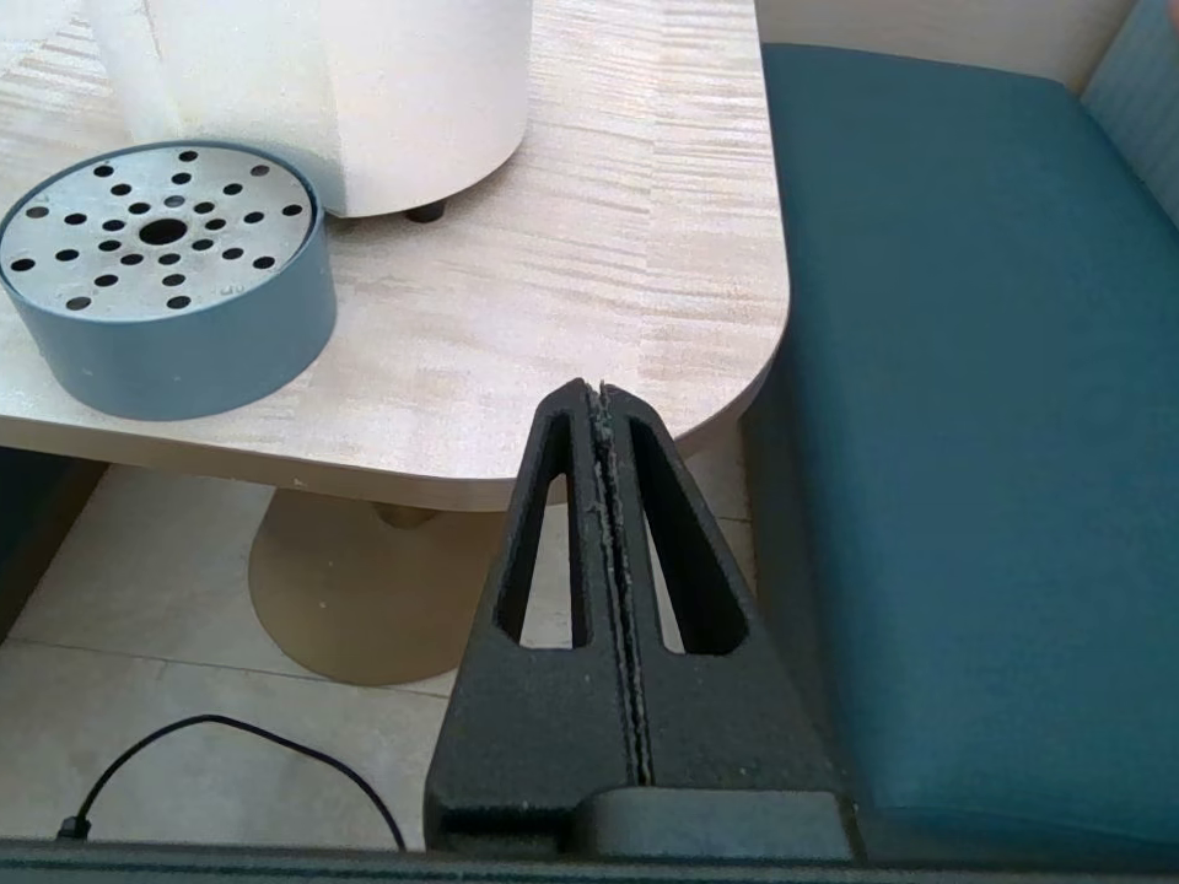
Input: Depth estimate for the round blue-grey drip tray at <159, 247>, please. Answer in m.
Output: The camera is 0.303 m from the round blue-grey drip tray at <159, 247>.
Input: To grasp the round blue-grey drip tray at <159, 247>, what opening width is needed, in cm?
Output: Looks like 10.9 cm.
